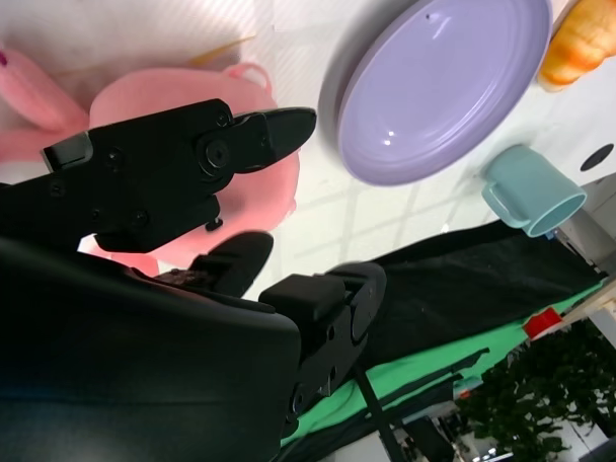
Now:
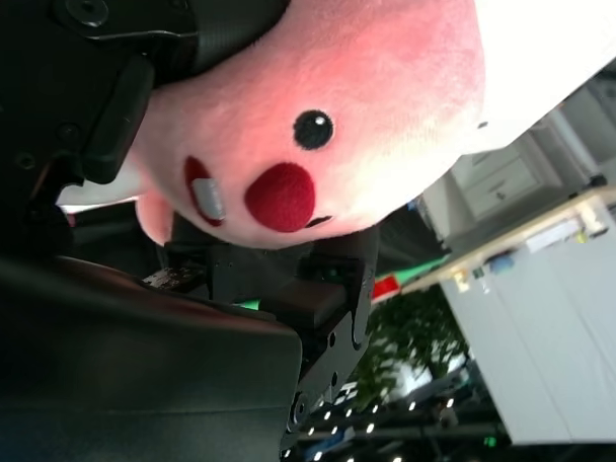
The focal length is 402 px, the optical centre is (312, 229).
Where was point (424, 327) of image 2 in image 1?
[578, 374]
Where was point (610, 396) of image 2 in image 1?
out of view
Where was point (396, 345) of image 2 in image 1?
[549, 399]
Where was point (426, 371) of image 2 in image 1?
[595, 427]
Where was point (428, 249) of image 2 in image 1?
[583, 275]
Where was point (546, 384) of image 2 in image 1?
out of view
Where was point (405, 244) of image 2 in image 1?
[556, 274]
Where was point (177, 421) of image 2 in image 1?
on the gripper
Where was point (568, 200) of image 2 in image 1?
out of view
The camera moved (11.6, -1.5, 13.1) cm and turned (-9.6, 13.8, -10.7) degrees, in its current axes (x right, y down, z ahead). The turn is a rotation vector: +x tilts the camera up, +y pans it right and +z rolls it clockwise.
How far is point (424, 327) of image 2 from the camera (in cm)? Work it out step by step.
Match in image 1: (578, 374)
Lens distortion: small
Without the rotation = (578, 374) rotated by (9.6, -13.8, 10.7) degrees = (427, 322)
Disparity in y = 322 - 327 = -5 px, too small to triangulate
Depth ~ 486.2 cm
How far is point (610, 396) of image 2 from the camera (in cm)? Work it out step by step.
Match in image 1: out of view, so can't triangulate
Depth ~ 193.2 cm
